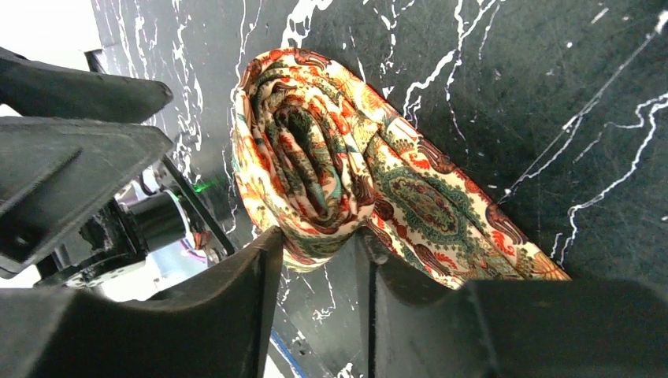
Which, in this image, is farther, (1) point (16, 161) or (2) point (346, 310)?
(2) point (346, 310)

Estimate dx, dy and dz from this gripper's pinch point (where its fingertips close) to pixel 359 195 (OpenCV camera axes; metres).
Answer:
(0.018, -0.016, -0.008)

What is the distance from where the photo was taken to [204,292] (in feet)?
0.247

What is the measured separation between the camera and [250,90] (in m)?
0.141

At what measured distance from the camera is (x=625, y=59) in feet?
0.277

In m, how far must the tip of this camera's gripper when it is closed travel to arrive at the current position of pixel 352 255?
0.060

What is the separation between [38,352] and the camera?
0.100 feet

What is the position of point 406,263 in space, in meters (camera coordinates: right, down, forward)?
(0.021, 0.021, 0.099)

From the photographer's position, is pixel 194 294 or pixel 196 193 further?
pixel 196 193

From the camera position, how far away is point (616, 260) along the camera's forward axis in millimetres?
102

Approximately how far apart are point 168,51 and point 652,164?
33.1 centimetres

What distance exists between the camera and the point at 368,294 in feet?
0.319

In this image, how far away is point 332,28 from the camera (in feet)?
0.496

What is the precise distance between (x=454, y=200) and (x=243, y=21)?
15.7 cm

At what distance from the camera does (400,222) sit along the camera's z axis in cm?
15.4

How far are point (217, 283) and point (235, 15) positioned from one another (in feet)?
0.583

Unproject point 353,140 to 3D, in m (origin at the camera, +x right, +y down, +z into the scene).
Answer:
(0.008, -0.023, 0.149)

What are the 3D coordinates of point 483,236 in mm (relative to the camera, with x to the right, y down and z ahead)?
(55, 16, 125)

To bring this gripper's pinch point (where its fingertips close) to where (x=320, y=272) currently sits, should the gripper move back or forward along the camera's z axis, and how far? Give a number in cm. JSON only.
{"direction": "forward", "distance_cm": 8.9}

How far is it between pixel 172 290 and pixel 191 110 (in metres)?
0.263

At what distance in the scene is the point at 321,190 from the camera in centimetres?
14.4

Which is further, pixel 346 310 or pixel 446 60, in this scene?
pixel 346 310

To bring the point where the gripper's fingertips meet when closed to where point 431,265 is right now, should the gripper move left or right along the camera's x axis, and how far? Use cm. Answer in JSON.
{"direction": "right", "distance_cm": 4.9}

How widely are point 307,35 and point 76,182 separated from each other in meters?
0.124

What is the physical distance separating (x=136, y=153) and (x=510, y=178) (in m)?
0.155

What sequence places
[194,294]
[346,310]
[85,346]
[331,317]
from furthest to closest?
1. [331,317]
2. [346,310]
3. [194,294]
4. [85,346]

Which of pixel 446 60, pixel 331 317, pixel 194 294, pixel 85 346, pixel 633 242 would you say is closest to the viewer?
pixel 85 346
